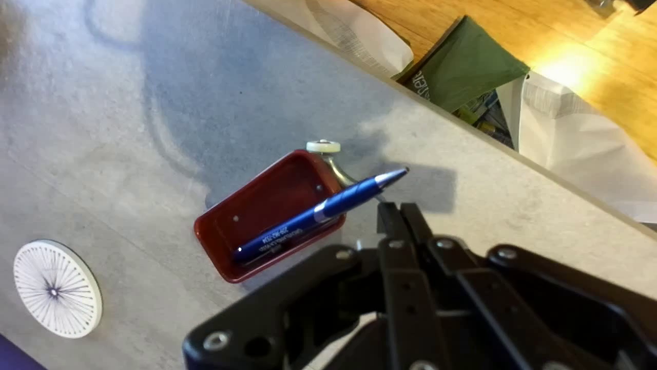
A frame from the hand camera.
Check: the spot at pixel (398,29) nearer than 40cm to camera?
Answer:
no
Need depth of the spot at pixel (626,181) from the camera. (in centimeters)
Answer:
57.8
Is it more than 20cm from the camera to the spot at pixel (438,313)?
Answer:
no
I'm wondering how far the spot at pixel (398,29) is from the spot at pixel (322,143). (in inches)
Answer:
31.8
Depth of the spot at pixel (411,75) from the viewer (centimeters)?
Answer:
89.6
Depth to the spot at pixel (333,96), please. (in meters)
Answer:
0.243
